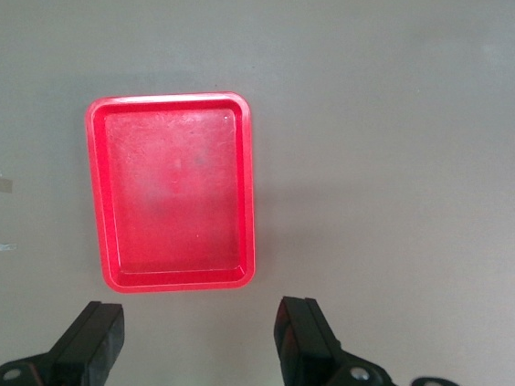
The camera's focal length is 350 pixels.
Q: The red tray width?
[1] 267 mm
[2] 127 mm
[3] 60 mm
[4] 29 mm
A: 1
Q: the depth at the red tray?
[1] 282 mm
[2] 129 mm
[3] 59 mm
[4] 616 mm
A: 4
